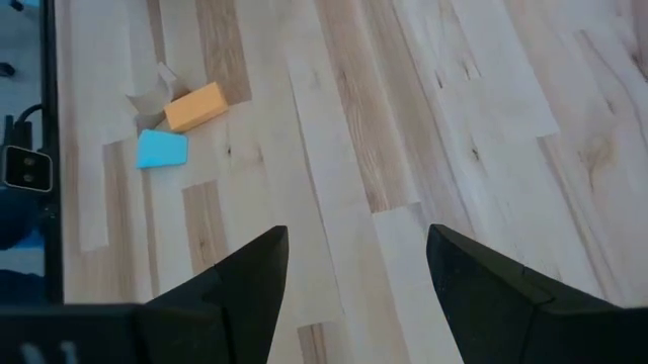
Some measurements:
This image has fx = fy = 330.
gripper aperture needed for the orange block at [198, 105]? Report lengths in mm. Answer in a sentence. Side to side, the width of the orange block at [198, 105] is about 34 millimetres.
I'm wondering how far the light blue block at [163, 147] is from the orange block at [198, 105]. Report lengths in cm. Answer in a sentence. The segment joining the orange block at [198, 105] and the light blue block at [163, 147] has a length of 5.5 centimetres.
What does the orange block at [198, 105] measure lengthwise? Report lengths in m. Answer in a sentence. Taking its longest dimension, the orange block at [198, 105] measures about 0.062 metres.
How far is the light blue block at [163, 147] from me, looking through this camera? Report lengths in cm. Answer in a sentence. The z-distance from the camera to the light blue block at [163, 147] is 32.6 centimetres.
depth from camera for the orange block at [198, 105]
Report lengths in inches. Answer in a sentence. The distance between the lens and the orange block at [198, 105] is 13.0 inches.
